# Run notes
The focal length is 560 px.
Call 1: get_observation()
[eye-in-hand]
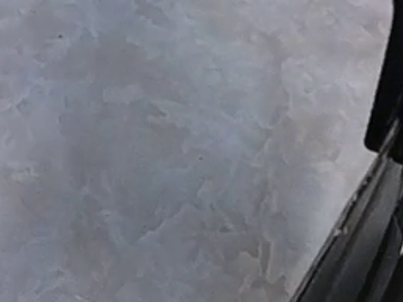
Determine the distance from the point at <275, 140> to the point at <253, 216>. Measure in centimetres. About 5.4 centimetres
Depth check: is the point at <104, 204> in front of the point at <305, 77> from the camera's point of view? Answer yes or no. Yes
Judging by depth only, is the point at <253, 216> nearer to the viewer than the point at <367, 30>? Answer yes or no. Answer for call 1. Yes
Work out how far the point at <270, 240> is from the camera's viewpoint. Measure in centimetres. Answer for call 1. About 30.5 centimetres
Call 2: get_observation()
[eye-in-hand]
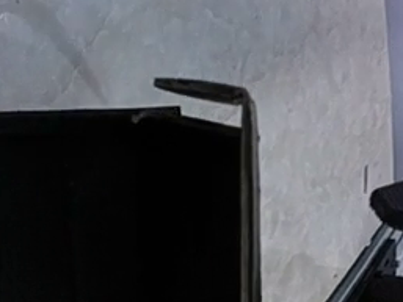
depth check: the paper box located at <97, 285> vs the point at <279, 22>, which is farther The point at <279, 22>
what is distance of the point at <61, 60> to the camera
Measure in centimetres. About 22.8 centimetres
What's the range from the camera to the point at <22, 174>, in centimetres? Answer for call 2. About 18.2 centimetres
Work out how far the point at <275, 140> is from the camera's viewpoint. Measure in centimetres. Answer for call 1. About 33.9 centimetres
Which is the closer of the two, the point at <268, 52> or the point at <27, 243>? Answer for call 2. The point at <27, 243>
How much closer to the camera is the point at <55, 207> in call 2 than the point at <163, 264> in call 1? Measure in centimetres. 10.6 centimetres
